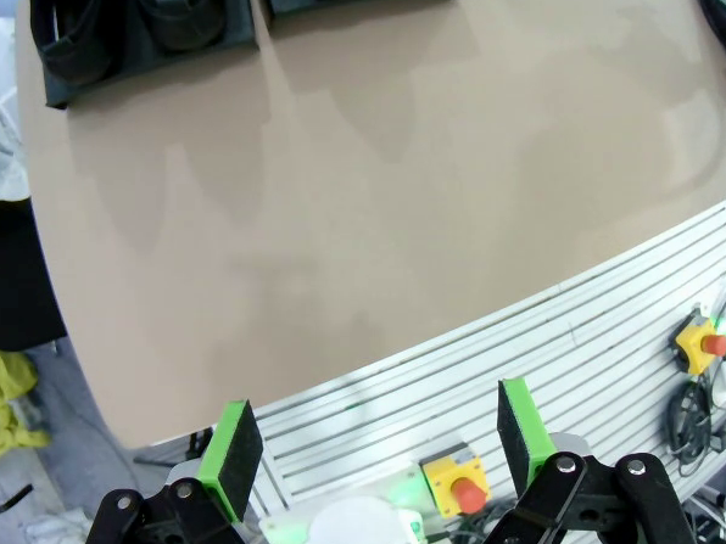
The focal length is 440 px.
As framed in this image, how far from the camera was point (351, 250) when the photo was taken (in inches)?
16.85

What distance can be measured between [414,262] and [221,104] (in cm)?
25.3

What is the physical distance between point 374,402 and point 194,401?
253 mm

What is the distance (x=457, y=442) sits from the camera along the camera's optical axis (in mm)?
589

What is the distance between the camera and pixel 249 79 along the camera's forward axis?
41.1 cm

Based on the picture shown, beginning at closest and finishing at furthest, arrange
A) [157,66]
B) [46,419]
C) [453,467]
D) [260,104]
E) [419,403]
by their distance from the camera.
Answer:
[157,66] < [260,104] < [453,467] < [419,403] < [46,419]

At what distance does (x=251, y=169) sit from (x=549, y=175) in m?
0.322

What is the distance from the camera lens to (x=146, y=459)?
1245mm

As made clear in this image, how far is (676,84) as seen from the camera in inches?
19.51

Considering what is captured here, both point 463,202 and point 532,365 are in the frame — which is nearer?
point 463,202

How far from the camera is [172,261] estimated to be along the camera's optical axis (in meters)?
0.403

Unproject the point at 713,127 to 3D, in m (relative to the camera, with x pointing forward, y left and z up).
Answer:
(0.508, -0.547, 0.230)

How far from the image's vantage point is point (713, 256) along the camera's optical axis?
0.663m

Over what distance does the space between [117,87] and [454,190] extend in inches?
14.82

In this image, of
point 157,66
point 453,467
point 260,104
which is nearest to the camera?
point 157,66

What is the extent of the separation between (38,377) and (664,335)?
1.745m

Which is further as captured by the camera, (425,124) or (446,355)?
(446,355)

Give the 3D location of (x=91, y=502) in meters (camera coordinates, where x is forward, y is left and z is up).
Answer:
(1.214, 0.975, -0.817)

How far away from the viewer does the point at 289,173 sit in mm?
419

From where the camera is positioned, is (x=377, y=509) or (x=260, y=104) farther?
(x=377, y=509)

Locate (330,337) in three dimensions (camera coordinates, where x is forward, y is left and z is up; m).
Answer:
(0.425, 0.031, -0.064)

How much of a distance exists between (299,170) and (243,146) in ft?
0.202

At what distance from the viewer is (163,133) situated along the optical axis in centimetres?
40.0
